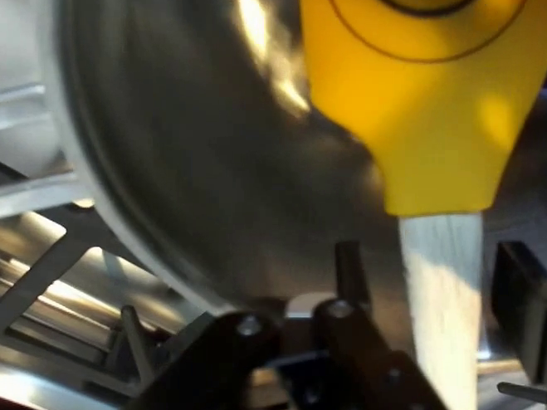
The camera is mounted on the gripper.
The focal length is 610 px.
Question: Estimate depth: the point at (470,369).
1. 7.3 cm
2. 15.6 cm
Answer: 2

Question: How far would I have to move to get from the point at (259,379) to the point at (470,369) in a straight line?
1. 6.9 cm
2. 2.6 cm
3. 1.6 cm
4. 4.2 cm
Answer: 1

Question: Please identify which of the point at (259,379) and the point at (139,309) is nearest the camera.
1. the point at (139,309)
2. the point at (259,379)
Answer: 2

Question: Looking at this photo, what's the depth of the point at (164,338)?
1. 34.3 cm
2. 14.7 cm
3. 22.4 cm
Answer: 1

